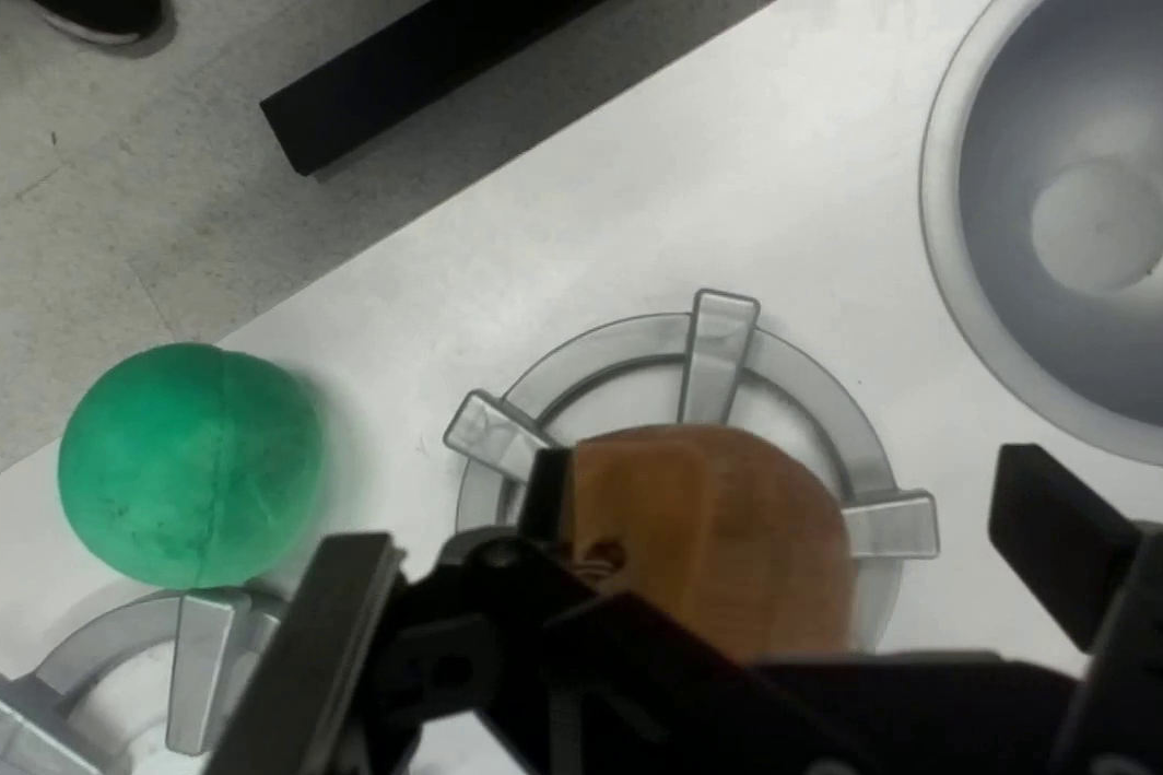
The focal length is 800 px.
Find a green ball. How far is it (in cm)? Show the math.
Position in the image: (194, 433)
Edge pixels: (160, 585), (219, 348)
Size in pixels = sqrt((219 - 160)^2 + (585 - 348)^2) = 244 px
Physical size ≈ 6.4 cm
Depth = focal length * physical size / size in pixels = 800 * 6.4 / 244 = 21.0 cm
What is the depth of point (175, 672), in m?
0.232
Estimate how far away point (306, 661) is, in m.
0.092
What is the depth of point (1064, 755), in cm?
7.2
